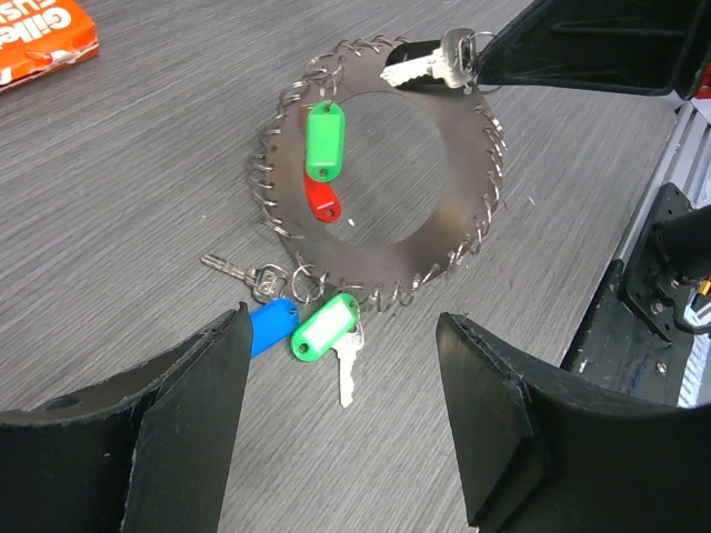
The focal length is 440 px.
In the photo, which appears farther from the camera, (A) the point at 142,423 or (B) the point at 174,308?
(B) the point at 174,308

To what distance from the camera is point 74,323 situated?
0.209 meters

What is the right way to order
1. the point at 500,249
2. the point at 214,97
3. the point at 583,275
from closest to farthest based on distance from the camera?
the point at 214,97 → the point at 500,249 → the point at 583,275

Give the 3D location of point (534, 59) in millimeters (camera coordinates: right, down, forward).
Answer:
(80, -94, 194)

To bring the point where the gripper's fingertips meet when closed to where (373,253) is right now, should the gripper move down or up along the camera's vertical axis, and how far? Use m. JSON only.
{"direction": "up", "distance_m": 0.027}

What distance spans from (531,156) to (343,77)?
24.4 centimetres

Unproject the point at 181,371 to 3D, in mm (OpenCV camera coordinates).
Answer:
(-36, 21, 90)

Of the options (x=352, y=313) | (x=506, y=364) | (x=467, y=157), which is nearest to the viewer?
(x=506, y=364)

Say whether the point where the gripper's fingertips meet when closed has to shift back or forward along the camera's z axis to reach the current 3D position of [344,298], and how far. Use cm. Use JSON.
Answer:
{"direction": "forward", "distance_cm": 10.8}

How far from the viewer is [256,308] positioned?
25.0 centimetres

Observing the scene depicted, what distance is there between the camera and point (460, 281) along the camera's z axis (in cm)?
32.1

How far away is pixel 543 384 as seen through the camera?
3.23 inches

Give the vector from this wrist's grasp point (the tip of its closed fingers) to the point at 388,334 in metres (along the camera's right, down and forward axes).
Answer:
(0.024, 0.024, 0.131)

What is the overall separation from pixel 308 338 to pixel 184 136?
0.146 meters

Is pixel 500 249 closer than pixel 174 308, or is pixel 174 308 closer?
pixel 174 308

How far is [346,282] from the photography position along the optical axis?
26.2 cm

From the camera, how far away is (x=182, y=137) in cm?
26.7

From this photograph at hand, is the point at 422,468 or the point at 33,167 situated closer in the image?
the point at 33,167

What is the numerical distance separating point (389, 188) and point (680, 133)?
18.98 inches

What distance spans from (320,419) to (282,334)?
5.2 centimetres

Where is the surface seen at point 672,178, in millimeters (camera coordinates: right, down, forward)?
(377, -108, 515)

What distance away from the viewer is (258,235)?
265 mm

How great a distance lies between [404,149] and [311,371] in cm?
18.9

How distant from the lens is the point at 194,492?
0.289ft

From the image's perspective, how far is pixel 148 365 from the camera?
0.311 ft

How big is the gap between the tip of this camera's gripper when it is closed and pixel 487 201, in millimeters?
110

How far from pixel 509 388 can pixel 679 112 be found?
69.5cm
